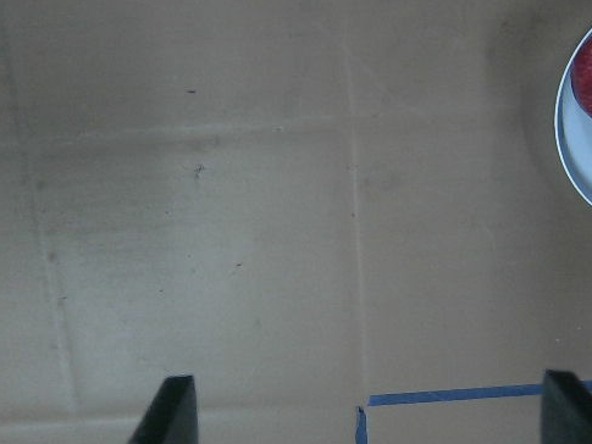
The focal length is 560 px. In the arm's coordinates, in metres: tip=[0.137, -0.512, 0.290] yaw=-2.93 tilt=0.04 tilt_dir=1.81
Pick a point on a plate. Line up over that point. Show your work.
Plate: pixel (591, 146)
Going straight down, the gripper lands at: (339, 207)
Gap right in the image ≈ 0.195 m
Gap up in the image ≈ 0.044 m
Image right, in the arm's axes = (cos(yaw), sin(yaw)) = (cos(-2.93), sin(-2.93)) = (-0.978, -0.210)
Image up, in the arm's axes = (-sin(yaw), cos(yaw)) = (0.210, -0.978)
Move = gap right · image right + gap up · image up = 0.195 · (-0.978, -0.210) + 0.044 · (0.210, -0.978) = (-0.181, -0.084) m
Goal = tip + move = (0.137, -0.512) + (-0.181, -0.084) = (-0.044, -0.596) m
Distance to move = √((-0.181)² + (-0.084)²) = 0.200 m
Lined up before moving (within 0.02 m)? 0.200 ≥ 0.02, so no
